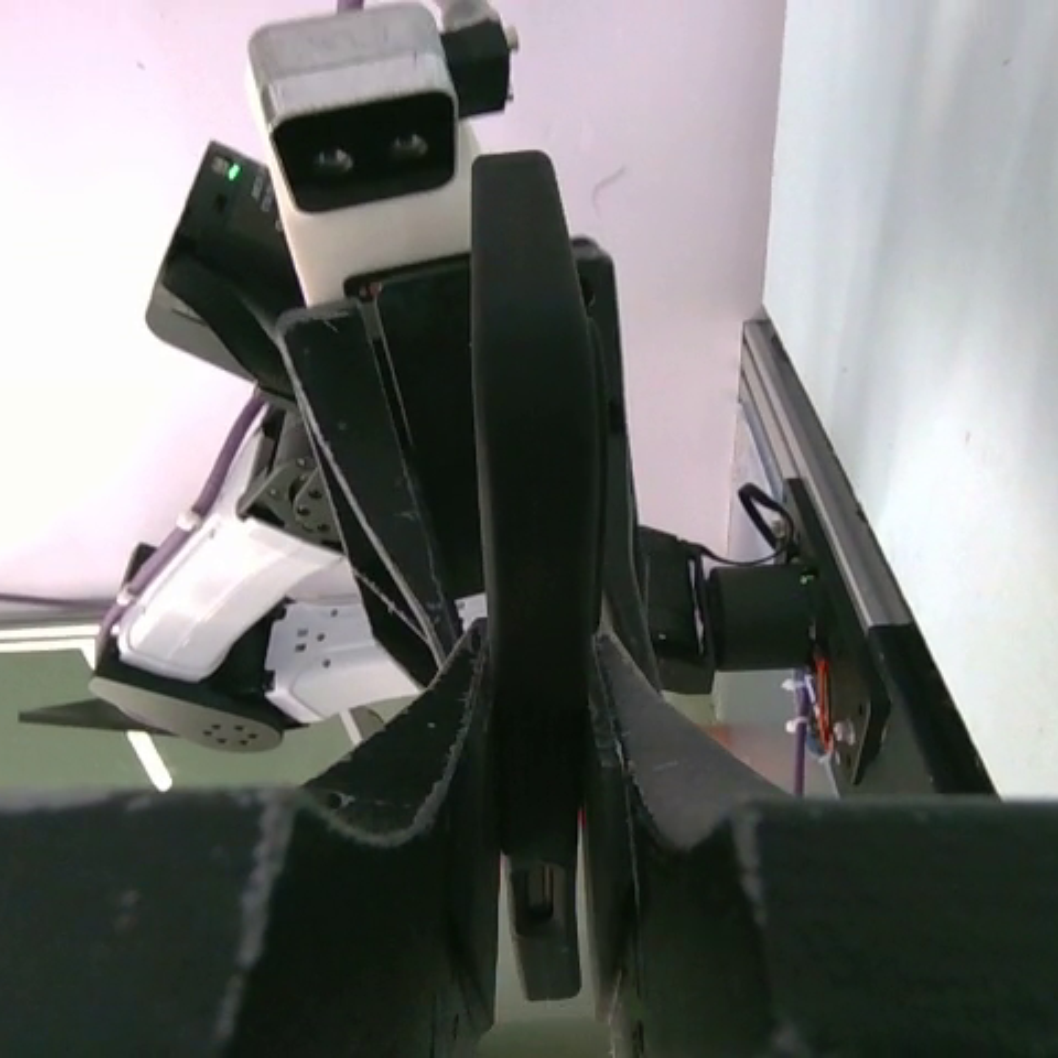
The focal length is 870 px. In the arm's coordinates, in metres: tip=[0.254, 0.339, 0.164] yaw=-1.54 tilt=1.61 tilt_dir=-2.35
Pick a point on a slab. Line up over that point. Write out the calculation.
Slab: pixel (538, 441)
Going straight down, the gripper lands: right of the picture
Error right in the picture ~ -0.059 m
Error up in the picture ~ -0.031 m
Picture right, in the arm's axes = (cos(yaw), sin(yaw)) = (cos(-1.54), sin(-1.54)) = (0.031, -1.000)
Picture up, in the arm's axes = (-sin(yaw), cos(yaw)) = (1.000, 0.031)
Move = error right * picture right + error up * picture up = -0.059 * (0.031, -1.000) + (-0.031) * (1.000, 0.031) = (-0.033, 0.058) m
New position = tip + move = (0.254, 0.339) + (-0.033, 0.058) = (0.221, 0.397) m
Length of the move = sqrt((-0.033)**2 + 0.058**2) = 0.067 m
Lined up before the move (within 0.02 m)? 0.067 >= 0.02, so no
